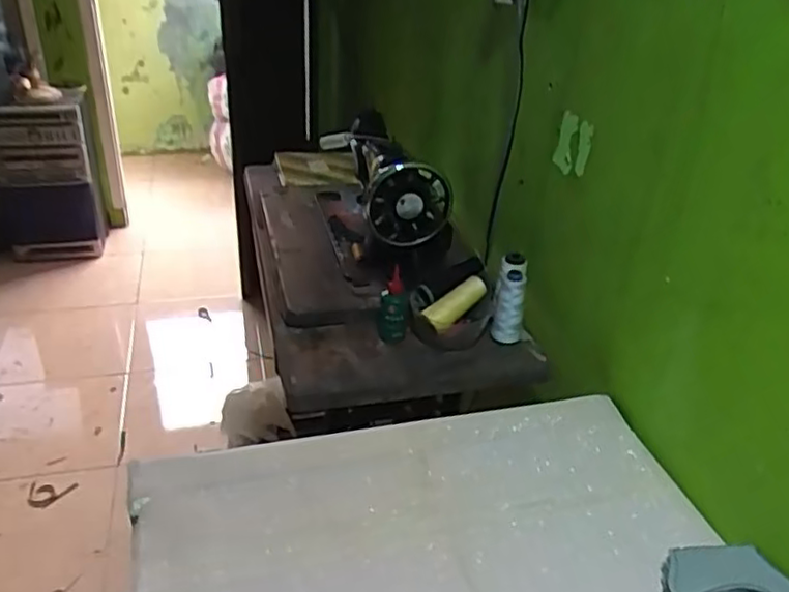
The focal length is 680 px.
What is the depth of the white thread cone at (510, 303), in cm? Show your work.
Opposite edges: (512, 252), (505, 344)
Actual size: about 14.0 cm
Apparent size = sqrt((512 - 505)^2 + (344 - 252)^2) = 92 px
Distance from the camera = focal length * actual size / apparent size = 680 * 14.0 / 92 = 103.5 cm
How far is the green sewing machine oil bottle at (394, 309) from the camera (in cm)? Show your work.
Opposite edges: (396, 264), (392, 344)
Actual size: about 12.1 cm
Apparent size = sqrt((396 - 392)^2 + (344 - 264)^2) = 80 px
Distance from the camera = focal length * actual size / apparent size = 680 * 12.1 / 80 = 102.8 cm
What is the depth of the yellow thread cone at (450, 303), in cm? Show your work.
Opposite edges: (429, 323), (485, 284)
Actual size: about 10.4 cm
Apparent size = sqrt((485 - 429)^2 + (323 - 284)^2) = 68 px
Distance from the camera = focal length * actual size / apparent size = 680 * 10.4 / 68 = 104.0 cm
